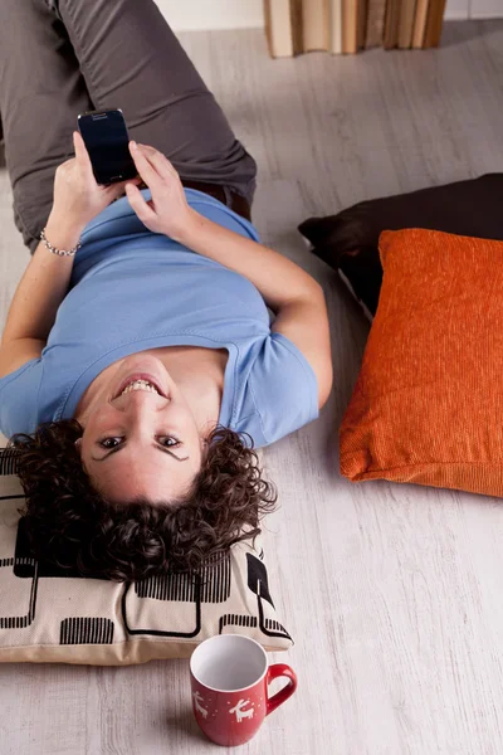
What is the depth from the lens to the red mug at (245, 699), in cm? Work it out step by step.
Opposite edges: (234, 634), (234, 746)
Actual size parallel to the image plane: about 15.4 cm
Size in pixels = 746 - 634 = 112 px
Focal length: about 970 px
Distance = focal length * actual size / size in pixels = 970 * 15.4 / 112 = 133.4 cm
